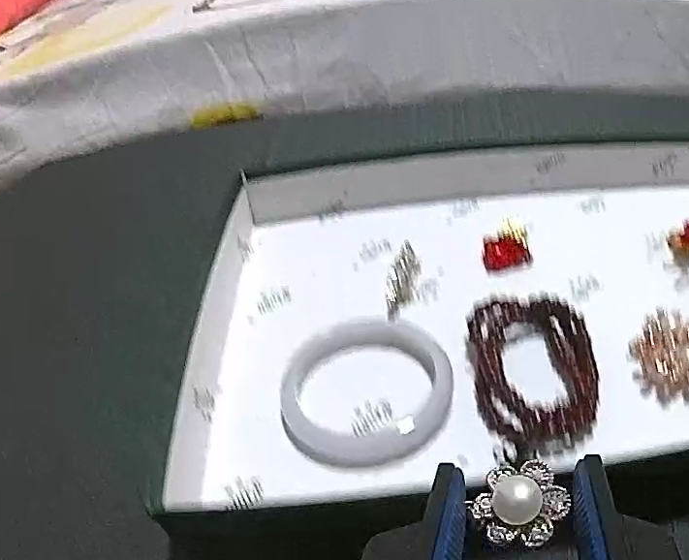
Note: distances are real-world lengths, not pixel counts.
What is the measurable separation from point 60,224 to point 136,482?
28.4 cm

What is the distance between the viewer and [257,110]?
1.854 feet

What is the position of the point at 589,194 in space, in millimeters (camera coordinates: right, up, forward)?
(140, 52, 323)

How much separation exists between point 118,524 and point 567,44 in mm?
521

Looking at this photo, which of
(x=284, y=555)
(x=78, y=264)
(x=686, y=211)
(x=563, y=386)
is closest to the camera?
(x=284, y=555)

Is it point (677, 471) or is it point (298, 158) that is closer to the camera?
point (677, 471)

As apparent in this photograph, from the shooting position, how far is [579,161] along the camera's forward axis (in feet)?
1.047

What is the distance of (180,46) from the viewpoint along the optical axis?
56.2cm

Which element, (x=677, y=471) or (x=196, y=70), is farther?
(x=196, y=70)

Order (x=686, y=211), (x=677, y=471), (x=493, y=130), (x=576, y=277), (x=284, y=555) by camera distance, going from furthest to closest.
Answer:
(x=493, y=130) → (x=686, y=211) → (x=576, y=277) → (x=284, y=555) → (x=677, y=471)

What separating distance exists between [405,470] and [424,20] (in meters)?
0.443

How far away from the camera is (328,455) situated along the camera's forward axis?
21.1 centimetres

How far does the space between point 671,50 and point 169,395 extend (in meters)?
0.533

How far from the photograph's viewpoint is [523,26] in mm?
503

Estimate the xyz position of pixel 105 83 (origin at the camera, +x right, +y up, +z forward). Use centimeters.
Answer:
(-26.9, 20.8, 58.2)

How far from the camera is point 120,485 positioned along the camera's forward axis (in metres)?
0.226

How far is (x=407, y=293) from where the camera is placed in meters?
0.280

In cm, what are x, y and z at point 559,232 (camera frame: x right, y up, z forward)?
(11.3, 2.7, 30.0)

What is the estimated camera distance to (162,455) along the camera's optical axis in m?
0.193

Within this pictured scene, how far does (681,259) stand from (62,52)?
0.710 meters

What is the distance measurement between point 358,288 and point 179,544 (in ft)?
0.480

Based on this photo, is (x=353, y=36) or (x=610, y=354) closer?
(x=610, y=354)

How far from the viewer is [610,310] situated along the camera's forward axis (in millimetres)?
248
